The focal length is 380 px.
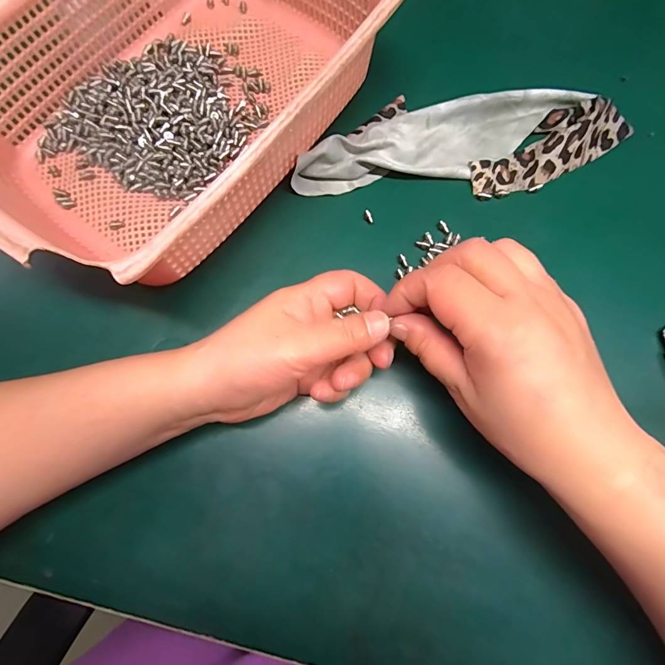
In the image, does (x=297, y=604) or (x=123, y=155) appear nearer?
(x=297, y=604)

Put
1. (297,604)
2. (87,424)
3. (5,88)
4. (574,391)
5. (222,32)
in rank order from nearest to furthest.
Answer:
(574,391)
(87,424)
(297,604)
(5,88)
(222,32)

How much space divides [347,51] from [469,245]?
0.452 feet

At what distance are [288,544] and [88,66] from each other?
1.247 feet

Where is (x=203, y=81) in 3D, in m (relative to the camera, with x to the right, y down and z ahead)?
(-0.102, -0.200, 0.298)

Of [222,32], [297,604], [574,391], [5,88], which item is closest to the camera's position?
[574,391]

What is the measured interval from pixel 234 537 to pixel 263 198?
0.717 ft

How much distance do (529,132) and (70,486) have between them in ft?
1.274

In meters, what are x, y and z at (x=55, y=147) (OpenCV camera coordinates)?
(-0.213, -0.142, 0.289)

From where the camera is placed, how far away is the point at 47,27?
265 millimetres

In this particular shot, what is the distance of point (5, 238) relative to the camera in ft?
0.633

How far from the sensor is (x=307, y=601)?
21.3 centimetres

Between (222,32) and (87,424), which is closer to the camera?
(87,424)

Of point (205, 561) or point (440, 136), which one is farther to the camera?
point (440, 136)

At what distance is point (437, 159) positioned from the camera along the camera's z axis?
0.287m

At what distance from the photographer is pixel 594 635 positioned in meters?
0.205

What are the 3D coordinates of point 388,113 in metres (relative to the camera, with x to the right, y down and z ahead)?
(0.043, -0.171, 0.294)

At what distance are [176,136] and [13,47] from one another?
0.114 meters

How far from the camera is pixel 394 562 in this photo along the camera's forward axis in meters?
0.219

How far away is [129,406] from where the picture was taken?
187 mm

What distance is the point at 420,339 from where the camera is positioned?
7.62 inches

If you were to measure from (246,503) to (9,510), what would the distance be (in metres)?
0.123

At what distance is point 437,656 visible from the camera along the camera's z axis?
0.205 meters
